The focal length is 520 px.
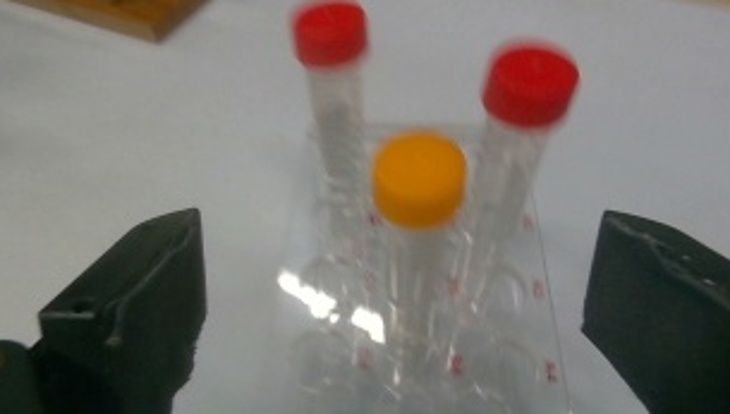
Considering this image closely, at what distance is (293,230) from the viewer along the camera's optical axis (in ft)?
0.825

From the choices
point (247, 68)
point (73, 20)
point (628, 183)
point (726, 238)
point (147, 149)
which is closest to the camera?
point (726, 238)

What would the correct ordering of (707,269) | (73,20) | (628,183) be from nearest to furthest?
(707,269) < (628,183) < (73,20)

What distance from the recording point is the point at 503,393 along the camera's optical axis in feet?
0.645

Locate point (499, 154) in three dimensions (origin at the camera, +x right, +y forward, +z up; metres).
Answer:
(0.034, 0.136, 0.014)

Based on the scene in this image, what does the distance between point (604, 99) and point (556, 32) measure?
69mm

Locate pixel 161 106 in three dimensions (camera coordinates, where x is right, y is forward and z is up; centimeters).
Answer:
(-12.4, 31.2, 6.1)

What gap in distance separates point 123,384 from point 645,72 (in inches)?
13.34

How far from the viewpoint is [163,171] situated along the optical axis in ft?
0.912

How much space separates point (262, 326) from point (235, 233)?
0.053 metres

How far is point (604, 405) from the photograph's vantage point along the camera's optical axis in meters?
0.198

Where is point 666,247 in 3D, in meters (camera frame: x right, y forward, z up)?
(0.046, 0.081, -0.006)

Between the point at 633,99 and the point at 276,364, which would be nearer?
the point at 276,364

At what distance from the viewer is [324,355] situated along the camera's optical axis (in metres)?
0.211

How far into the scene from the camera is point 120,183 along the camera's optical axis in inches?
10.78

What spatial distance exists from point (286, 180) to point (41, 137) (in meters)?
0.153

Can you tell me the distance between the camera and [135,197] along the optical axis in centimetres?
26.7

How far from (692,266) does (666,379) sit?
0.058 ft

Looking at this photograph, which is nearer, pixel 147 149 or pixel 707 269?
pixel 707 269

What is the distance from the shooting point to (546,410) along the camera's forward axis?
19.8cm

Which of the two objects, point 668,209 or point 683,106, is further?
point 683,106

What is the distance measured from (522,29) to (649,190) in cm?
14.4

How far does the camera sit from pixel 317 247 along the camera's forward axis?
9.64 inches
